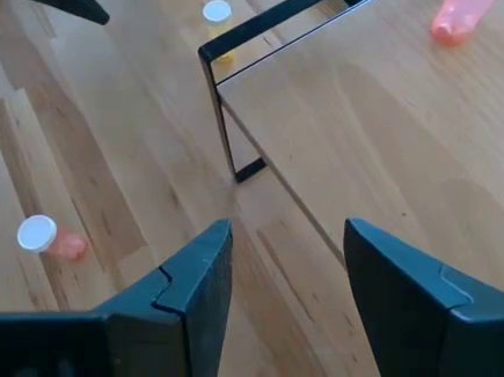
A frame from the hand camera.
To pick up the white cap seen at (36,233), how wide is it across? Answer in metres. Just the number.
0.028
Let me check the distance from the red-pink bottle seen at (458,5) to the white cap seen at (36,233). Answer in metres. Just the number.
0.318
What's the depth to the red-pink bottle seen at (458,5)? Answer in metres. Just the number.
0.206
